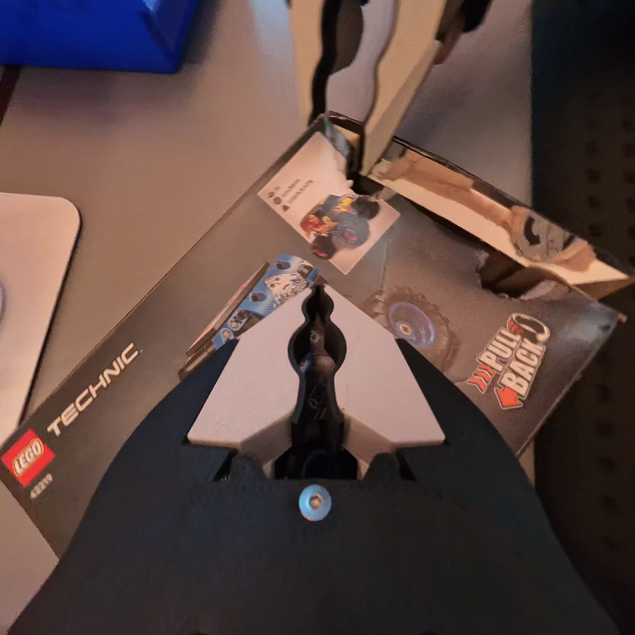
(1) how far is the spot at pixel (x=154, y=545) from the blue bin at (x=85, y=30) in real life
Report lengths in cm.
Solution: 38.4 cm
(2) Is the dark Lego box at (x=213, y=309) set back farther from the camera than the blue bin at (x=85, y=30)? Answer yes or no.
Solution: no
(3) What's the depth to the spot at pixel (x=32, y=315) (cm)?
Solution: 22.5 cm
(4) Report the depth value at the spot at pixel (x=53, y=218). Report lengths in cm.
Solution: 24.1 cm
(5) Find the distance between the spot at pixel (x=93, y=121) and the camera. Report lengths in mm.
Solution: 260 mm
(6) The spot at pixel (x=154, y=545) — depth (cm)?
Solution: 4.4 cm
